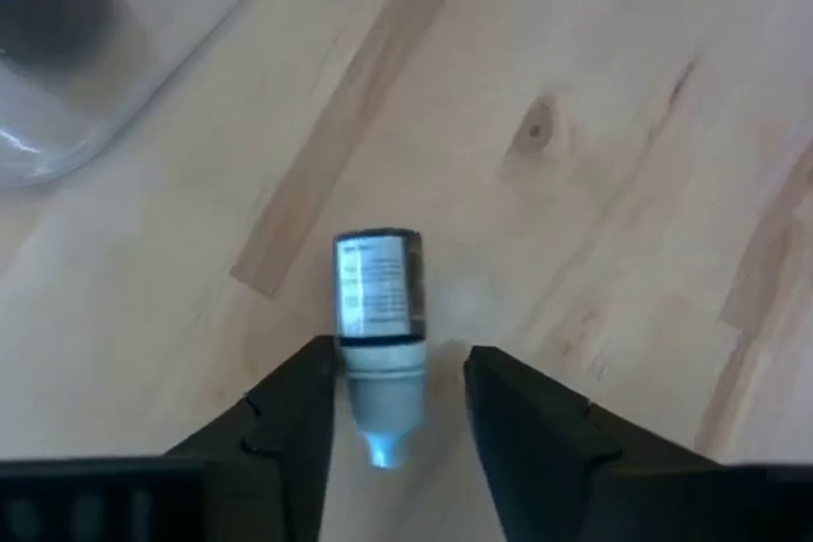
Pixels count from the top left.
Prompt: What's the overall length of the small bottle at <381, 321>? Roughly is fine.
Response: Around 51 mm

Prompt: If I'm looking through this camera, how far away is the small bottle at <381, 321>? Roughly is fine.
Response: Around 97 mm

Prompt: Set the gripper width for the small bottle at <381, 321>: how wide is it? Roughly is fine.
Response: Around 17 mm

